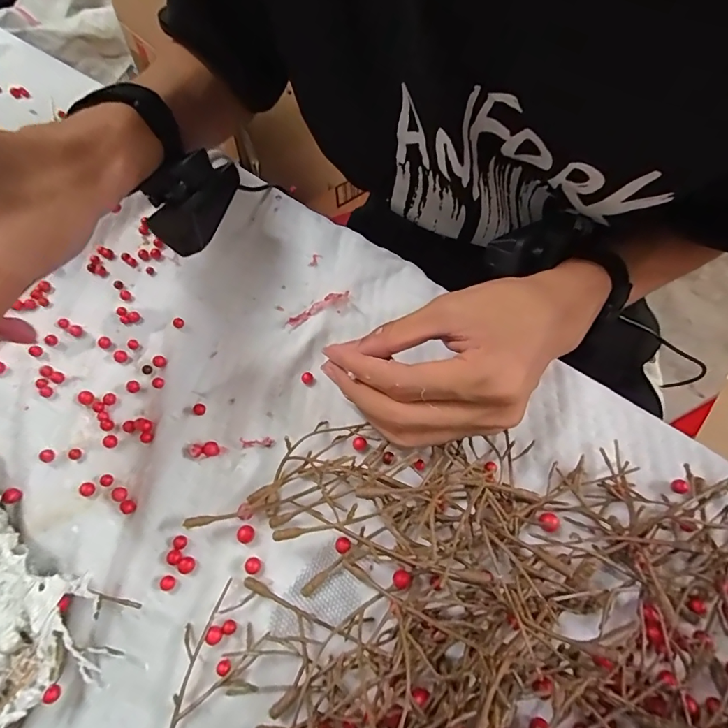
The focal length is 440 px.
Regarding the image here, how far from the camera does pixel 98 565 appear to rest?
220mm

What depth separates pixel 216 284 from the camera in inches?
12.47

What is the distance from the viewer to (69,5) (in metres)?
1.242

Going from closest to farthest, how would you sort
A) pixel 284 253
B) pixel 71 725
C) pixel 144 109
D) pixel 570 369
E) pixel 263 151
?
pixel 71 725 → pixel 144 109 → pixel 570 369 → pixel 284 253 → pixel 263 151

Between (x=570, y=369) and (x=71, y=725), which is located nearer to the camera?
(x=71, y=725)

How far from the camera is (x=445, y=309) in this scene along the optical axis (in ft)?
0.739

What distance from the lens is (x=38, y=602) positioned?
0.196 metres

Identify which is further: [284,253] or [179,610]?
[284,253]

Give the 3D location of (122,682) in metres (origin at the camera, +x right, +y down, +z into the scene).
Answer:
(-0.106, 0.140, 0.193)

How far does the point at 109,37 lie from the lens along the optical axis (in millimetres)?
1159

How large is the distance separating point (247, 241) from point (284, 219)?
3.6cm

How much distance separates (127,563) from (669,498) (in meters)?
0.275

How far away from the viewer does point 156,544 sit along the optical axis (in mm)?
220

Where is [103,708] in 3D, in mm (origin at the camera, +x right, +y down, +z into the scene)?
(-112, 148, 188)

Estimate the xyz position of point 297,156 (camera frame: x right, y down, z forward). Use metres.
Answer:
(-0.089, -0.280, 0.594)

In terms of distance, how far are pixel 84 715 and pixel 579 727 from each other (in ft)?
0.668

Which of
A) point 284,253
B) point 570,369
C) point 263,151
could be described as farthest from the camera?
point 263,151

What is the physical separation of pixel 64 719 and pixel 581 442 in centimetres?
27.7

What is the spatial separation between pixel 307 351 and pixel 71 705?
201 mm

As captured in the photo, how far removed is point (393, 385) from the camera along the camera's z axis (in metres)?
0.201

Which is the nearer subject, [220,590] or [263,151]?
[220,590]

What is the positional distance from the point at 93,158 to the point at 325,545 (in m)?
0.209

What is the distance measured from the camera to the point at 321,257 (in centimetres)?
32.5
